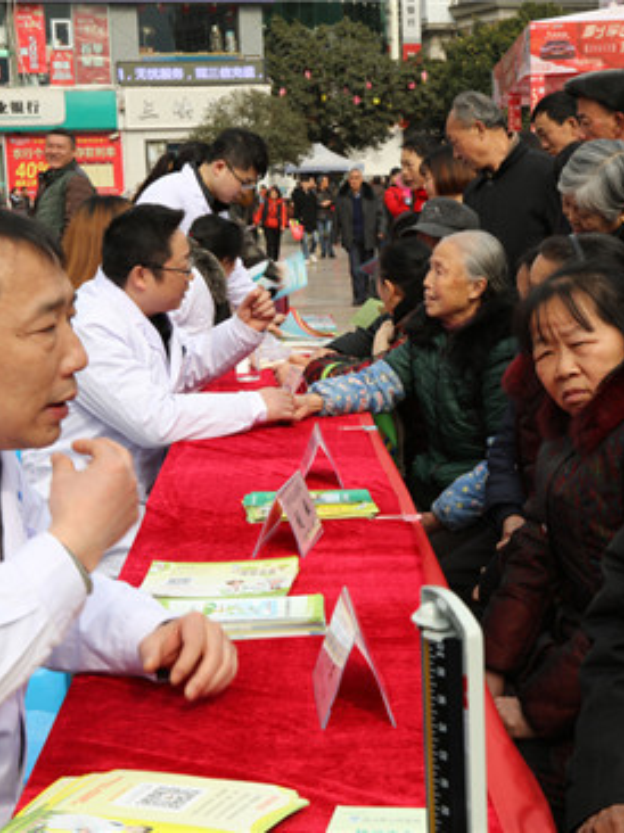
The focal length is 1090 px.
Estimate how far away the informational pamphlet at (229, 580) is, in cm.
224.4
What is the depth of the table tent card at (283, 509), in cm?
240.1
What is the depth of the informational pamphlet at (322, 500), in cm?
275.3
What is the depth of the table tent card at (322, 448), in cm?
299.4
